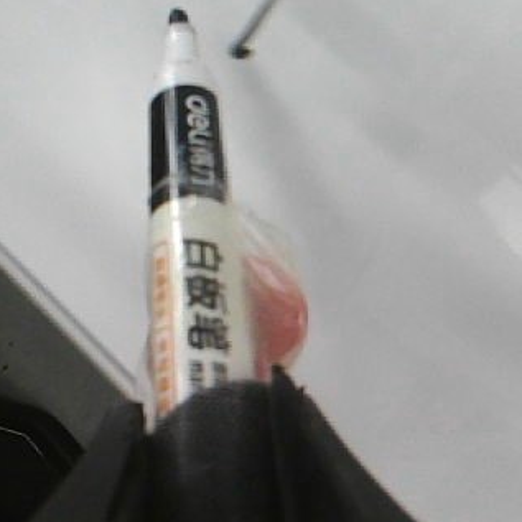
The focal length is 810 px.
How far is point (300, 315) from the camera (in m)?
0.151
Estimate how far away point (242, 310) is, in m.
0.125
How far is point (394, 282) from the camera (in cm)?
24.3
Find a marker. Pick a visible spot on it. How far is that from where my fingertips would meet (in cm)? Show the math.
Where the fingertips would meet: pixel (221, 462), depth ≈ 11.7 cm
Marker: pixel (200, 312), depth ≈ 12.0 cm
Forward = object depth − fingertip depth = 12.0 − 11.7 = 0.3 cm
Right of the fingertips ≈ -0.3 cm
Down from the fingertips ≈ -2.1 cm
Total distance = √(forward² + right² + down²) = √(0.3² + (-0.3)² + (-2.1)²) = 2.1 cm
